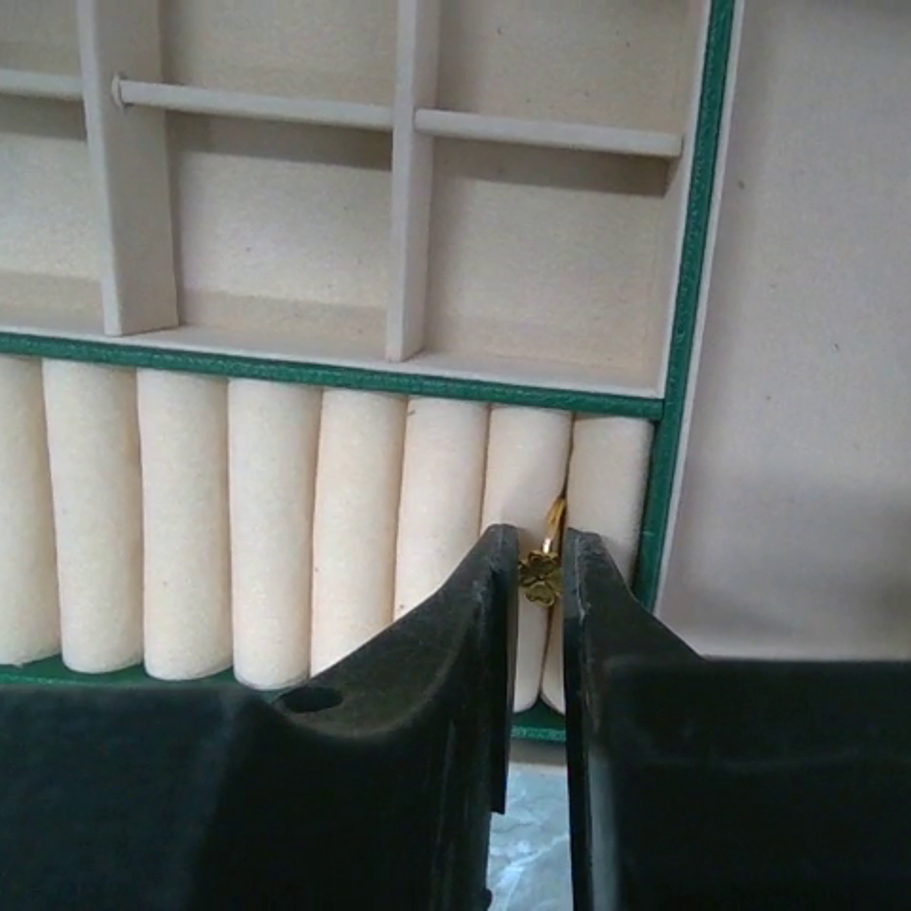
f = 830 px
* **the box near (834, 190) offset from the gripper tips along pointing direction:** 53 millimeters
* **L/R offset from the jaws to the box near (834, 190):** 53 millimeters to the right
